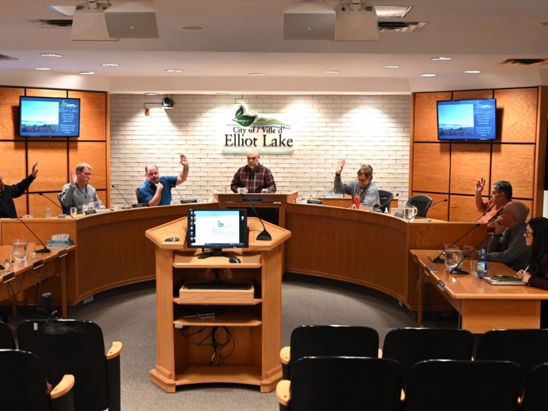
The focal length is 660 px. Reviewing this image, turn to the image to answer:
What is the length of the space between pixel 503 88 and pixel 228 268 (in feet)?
19.2

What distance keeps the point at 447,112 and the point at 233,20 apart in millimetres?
4914

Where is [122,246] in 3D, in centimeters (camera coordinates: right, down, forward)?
(-175, 47, 762)

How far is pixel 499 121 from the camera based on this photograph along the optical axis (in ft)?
30.5

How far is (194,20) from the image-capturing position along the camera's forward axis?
5803 mm

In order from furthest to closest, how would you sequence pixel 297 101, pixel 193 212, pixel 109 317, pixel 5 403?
pixel 297 101 > pixel 109 317 > pixel 193 212 > pixel 5 403

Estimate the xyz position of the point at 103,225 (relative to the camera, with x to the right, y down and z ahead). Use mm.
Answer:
(-1893, 224, 7300)

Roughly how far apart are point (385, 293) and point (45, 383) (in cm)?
490

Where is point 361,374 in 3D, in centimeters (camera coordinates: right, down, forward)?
(40, 77, 301)

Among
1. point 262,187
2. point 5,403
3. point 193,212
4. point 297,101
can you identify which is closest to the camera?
point 5,403

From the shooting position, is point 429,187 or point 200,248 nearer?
point 200,248

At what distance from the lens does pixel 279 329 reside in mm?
4852

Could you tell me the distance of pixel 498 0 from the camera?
4.89 metres

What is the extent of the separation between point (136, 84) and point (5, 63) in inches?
95.5

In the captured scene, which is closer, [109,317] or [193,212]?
[193,212]

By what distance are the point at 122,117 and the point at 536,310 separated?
8649 mm

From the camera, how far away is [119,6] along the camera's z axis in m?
4.89

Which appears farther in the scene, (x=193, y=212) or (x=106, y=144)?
(x=106, y=144)

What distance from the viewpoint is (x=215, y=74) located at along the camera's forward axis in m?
9.83

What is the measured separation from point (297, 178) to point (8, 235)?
5.95 metres

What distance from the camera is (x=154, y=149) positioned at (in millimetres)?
11753

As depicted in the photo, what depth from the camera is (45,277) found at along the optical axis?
633 cm

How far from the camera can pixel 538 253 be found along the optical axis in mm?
5087
